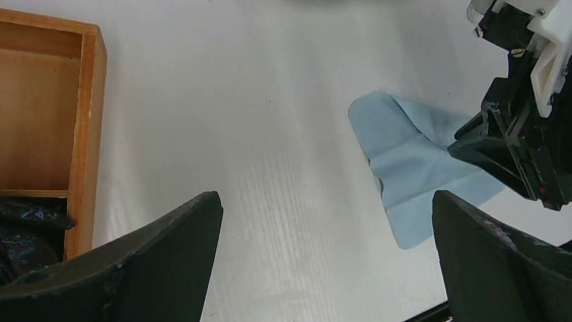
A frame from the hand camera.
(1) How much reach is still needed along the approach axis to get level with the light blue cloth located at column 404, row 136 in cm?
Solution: 13.9 cm
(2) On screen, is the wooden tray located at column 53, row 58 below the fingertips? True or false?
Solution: false
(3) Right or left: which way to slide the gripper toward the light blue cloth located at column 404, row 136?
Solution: right
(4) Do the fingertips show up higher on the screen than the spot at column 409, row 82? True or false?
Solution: false
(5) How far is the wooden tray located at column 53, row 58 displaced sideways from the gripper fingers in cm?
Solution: left 16.0 cm
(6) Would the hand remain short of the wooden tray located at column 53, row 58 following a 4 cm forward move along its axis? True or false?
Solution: true
